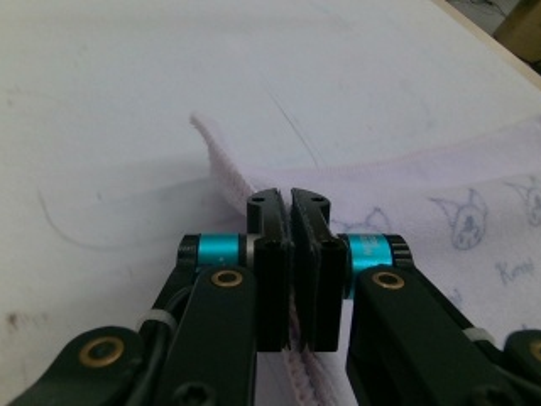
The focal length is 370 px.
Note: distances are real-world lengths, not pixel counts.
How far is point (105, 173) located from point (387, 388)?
0.480 feet

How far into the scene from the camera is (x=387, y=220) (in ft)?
0.627

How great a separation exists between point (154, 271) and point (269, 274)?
3.14 inches

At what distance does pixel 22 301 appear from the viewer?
123 mm

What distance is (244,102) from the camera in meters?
0.229

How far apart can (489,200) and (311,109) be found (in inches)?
4.74

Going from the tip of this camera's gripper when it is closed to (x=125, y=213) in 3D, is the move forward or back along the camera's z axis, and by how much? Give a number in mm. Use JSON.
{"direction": "forward", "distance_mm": 44}

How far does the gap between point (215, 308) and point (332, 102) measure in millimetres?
225

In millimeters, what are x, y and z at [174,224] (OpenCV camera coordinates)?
(-43, 9, 162)

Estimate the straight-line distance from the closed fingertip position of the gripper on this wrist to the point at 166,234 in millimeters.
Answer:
67

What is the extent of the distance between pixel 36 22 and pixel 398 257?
0.245m

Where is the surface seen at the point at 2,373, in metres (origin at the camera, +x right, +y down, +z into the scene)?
(-0.085, 0.054, 0.110)

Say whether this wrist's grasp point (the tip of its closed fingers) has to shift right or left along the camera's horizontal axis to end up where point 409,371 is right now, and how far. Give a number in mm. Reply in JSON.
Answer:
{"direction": "right", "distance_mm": 16}

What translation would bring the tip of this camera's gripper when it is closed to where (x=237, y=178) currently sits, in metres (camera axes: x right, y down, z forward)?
(-0.018, -0.017, 0.047)

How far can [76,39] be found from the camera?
0.702 feet

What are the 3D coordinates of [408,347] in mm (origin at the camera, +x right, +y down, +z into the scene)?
(20, 21, 56)

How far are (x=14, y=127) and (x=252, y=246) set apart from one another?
0.147 metres

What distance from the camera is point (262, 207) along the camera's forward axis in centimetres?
9.7

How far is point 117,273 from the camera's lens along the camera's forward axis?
14.1cm

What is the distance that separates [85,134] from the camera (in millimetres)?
175

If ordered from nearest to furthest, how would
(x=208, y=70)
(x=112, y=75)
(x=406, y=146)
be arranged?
(x=112, y=75) → (x=208, y=70) → (x=406, y=146)

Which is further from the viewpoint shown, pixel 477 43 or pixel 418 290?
pixel 477 43

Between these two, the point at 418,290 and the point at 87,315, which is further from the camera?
the point at 87,315

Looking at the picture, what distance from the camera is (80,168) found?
0.533ft

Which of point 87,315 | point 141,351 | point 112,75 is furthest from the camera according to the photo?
point 112,75

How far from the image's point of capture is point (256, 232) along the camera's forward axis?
101mm

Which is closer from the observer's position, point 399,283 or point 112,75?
point 399,283
